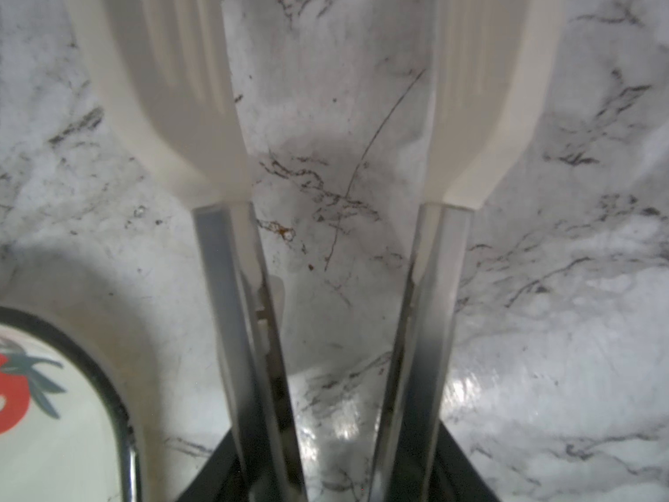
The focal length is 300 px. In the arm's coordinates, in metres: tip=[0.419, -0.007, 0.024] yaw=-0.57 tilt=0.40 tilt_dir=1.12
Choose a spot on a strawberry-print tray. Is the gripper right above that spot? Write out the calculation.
Strawberry-print tray: at (33, 444)
Where the gripper would land: (339, 387)
Gap right in the image ≈ -0.114 m
Gap up in the image ≈ -0.022 m
Image right, in the arm's axes = (cos(yaw), sin(yaw)) = (cos(-0.57), sin(-0.57)) = (0.842, -0.540)
Image up, in the arm's axes = (-sin(yaw), cos(yaw)) = (0.540, 0.842)
Move = gap right · image right + gap up · image up = -0.114 · (0.842, -0.540) + (-0.022) · (0.540, 0.842) = (-0.108, 0.043) m
Target = tip + move = (0.419, -0.007) + (-0.108, 0.043) = (0.311, 0.036) m
Distance to move = √((-0.108)² + 0.043²) = 0.116 m
Lined up (within 0.02 m)? 0.116 ≥ 0.02, so no
